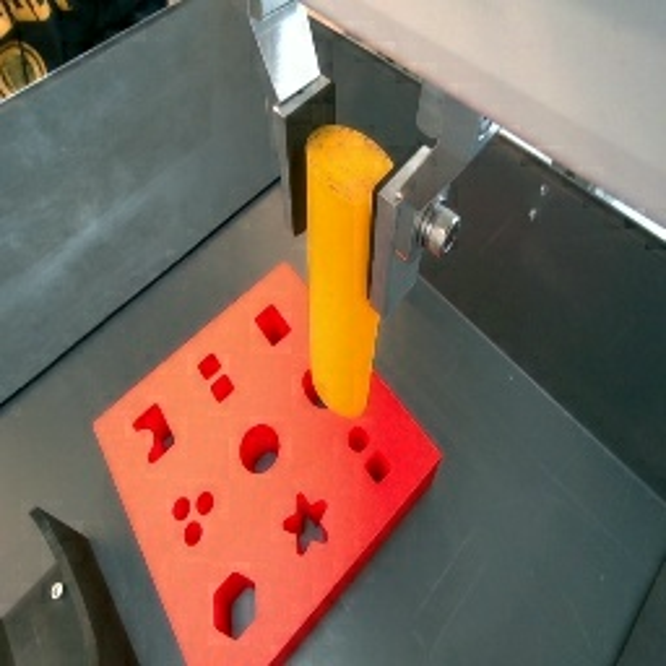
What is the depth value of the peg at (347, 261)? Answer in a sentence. Measured from the camera, the peg at (347, 261) is 13.8cm away.
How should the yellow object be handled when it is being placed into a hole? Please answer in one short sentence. Keep it firmly gripped and aligned with a hole of matching shape before lowering it gently.
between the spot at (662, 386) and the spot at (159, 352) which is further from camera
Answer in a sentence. Of the spot at (662, 386) and the spot at (159, 352), the one farther from the camera is the spot at (159, 352).
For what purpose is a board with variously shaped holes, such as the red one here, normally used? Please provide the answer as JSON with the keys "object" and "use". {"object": "red board with shaped holes", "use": "receiving pegs of matching shapes in insertion or sorting tasks"}
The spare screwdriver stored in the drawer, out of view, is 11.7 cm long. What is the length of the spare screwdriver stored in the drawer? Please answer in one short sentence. The spare screwdriver is 11.7 cm long.
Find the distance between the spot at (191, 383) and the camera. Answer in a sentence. In this image, the depth of the spot at (191, 383) is roughly 39.1cm.
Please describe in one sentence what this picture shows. A robotic gripper holds a yellow peg above a red board with variously shaped holes, which rests on a dark grey surface.
